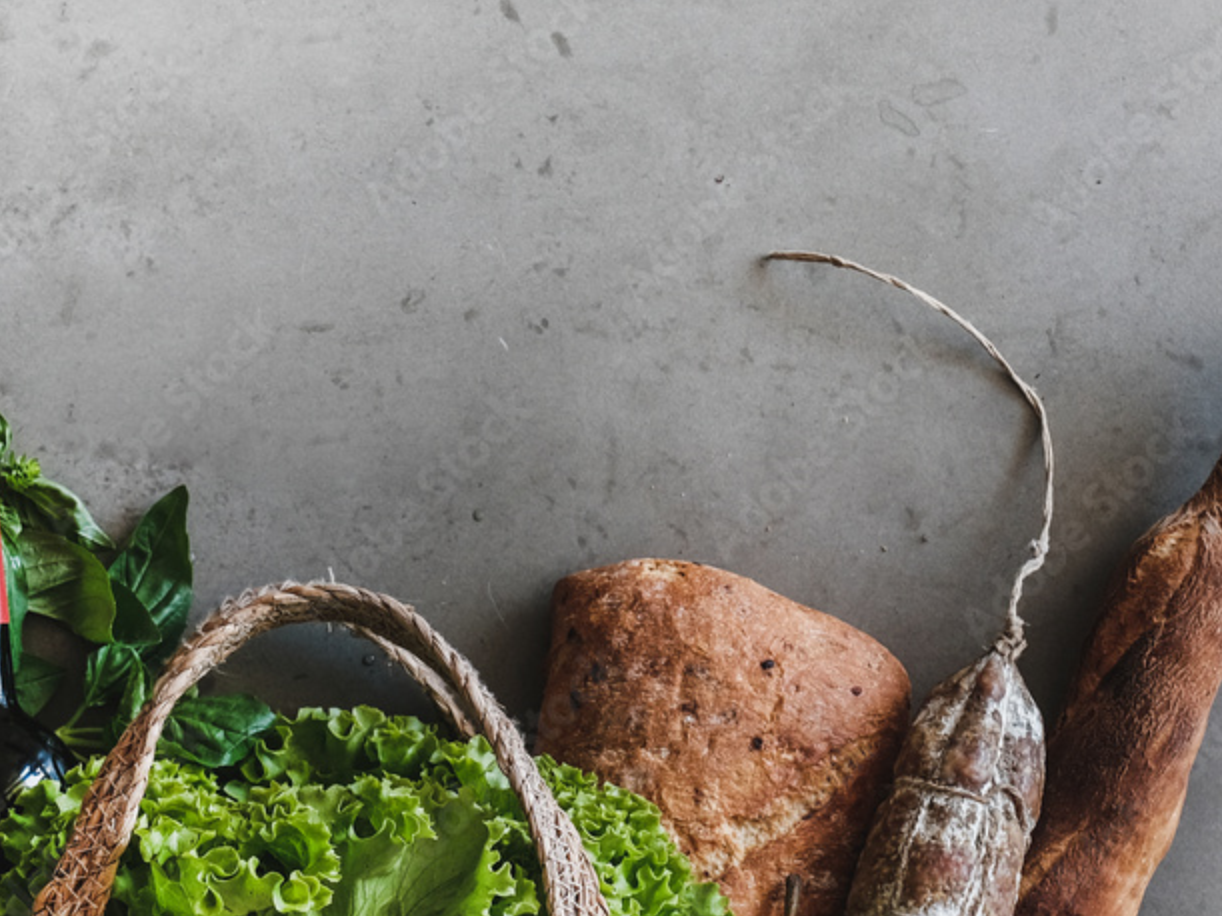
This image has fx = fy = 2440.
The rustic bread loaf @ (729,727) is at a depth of 34.5 inches.
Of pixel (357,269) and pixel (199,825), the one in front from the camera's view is pixel (199,825).
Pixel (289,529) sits 36.7 inches from the camera.
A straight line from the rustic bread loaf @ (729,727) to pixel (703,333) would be 6.4 inches long.
